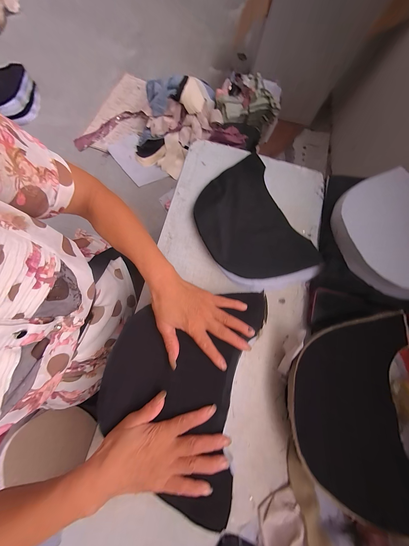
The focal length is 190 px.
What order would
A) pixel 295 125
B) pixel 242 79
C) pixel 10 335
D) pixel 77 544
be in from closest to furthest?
1. pixel 10 335
2. pixel 77 544
3. pixel 242 79
4. pixel 295 125

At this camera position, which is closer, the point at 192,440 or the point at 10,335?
the point at 10,335

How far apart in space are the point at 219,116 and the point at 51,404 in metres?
1.073

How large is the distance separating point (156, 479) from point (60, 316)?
0.761ft

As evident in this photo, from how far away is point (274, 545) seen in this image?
0.278 metres

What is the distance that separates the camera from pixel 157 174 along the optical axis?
90.5 centimetres

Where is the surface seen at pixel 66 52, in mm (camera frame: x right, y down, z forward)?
(-911, -1454, 1267)

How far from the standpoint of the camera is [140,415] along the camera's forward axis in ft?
0.818

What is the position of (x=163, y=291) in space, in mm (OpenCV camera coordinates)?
(-61, 27, 284)

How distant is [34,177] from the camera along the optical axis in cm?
20.5

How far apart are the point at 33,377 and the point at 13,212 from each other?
187 millimetres

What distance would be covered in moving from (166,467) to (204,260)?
1.012ft

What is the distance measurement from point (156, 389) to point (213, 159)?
472 mm

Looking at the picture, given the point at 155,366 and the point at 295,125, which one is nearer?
the point at 155,366

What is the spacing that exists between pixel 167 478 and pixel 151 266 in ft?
0.886

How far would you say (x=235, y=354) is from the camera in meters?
0.295

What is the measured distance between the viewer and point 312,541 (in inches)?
10.66

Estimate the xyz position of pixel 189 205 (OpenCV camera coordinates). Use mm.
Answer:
(-33, -146, 415)

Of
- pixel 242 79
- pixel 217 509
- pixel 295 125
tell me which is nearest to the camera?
pixel 217 509

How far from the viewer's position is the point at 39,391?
242 millimetres

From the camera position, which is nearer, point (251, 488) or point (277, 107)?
point (251, 488)

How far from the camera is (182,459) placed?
24.6cm

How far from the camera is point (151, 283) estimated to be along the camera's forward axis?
0.287 meters
